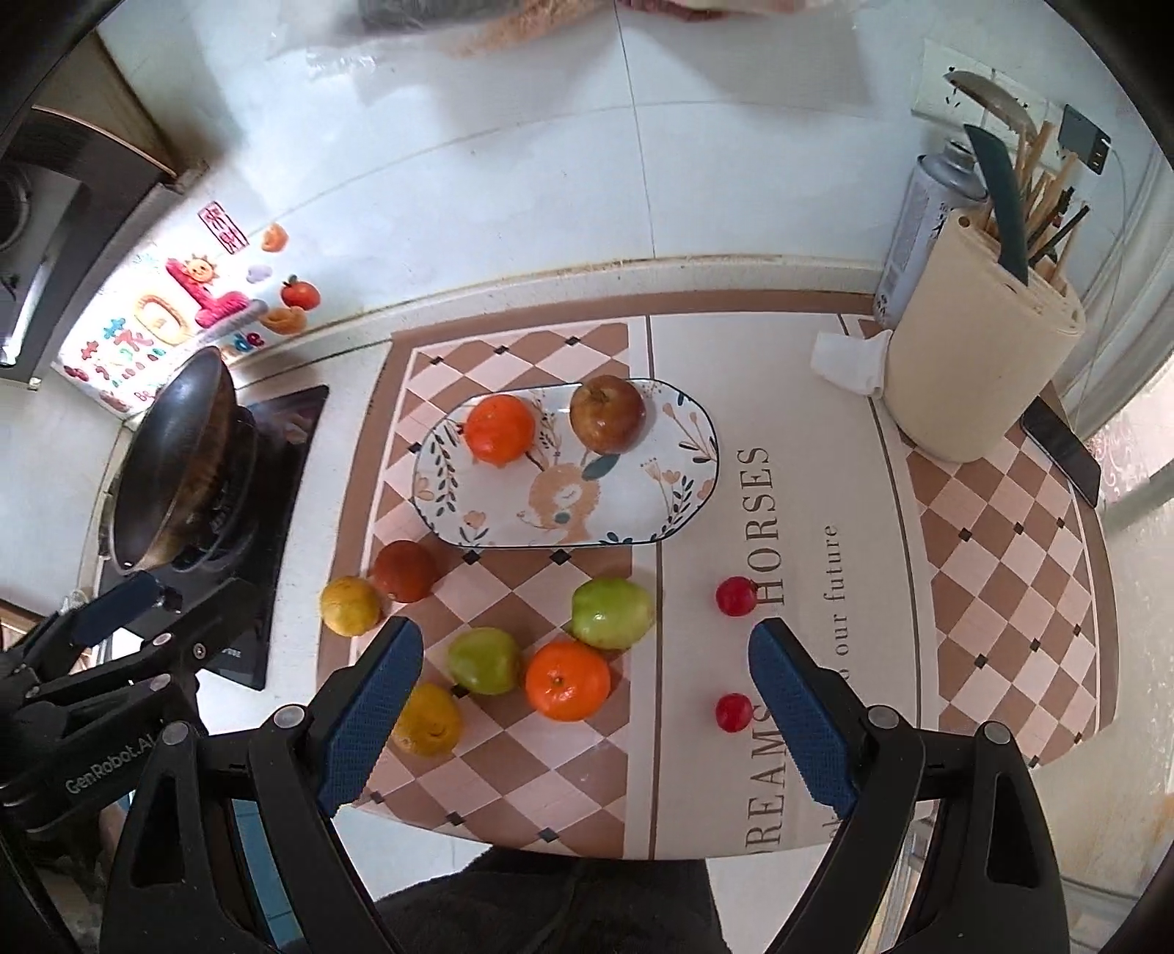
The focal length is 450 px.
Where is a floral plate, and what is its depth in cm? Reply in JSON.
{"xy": [564, 494], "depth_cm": 40.1}
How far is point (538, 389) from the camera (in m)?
0.427
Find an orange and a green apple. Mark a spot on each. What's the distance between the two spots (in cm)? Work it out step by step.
Orange: pixel (569, 677), depth ≈ 30.6 cm
Green apple: pixel (613, 614), depth ≈ 31.4 cm
Offset in the image plane ≈ 5.5 cm
Depth offset = 31.4 - 30.6 = 0.8 cm
Straight-line distance = √(offset in the image plane² + depth offset²) = √(5.5² + 0.8²) = 5.6 cm
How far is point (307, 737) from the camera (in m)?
0.066
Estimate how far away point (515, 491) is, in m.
0.412
